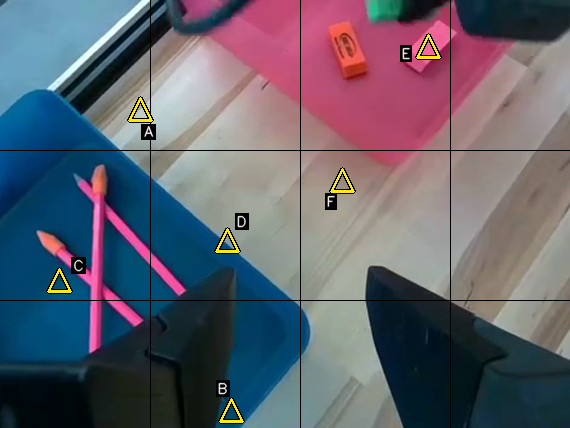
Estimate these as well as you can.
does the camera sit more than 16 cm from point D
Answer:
yes
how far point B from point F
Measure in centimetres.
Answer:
roughly 19.1 cm
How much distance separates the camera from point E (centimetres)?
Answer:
roughly 34.2 cm
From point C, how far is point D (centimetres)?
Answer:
roughly 13.2 cm
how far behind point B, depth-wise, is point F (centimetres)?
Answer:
roughly 5.0 cm
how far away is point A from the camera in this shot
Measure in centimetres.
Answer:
roughly 33.8 cm
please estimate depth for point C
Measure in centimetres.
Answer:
roughly 29.3 cm
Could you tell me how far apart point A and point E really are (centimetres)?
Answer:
roughly 25.7 cm
